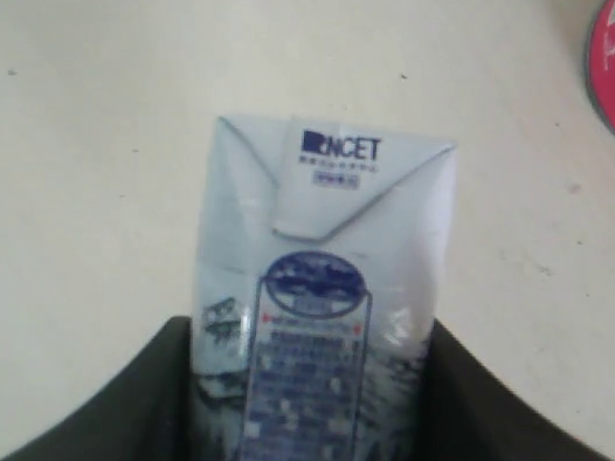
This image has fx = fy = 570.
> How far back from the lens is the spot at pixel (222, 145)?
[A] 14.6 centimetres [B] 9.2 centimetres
[B]
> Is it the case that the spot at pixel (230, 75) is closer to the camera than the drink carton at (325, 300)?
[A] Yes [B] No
[B]
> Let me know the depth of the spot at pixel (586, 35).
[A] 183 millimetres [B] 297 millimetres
[A]
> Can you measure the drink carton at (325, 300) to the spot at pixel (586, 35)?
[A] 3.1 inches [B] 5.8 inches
[B]
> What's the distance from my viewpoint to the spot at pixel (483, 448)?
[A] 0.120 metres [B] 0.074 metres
[B]
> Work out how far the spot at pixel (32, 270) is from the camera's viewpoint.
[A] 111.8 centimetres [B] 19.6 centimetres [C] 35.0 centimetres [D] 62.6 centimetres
[B]
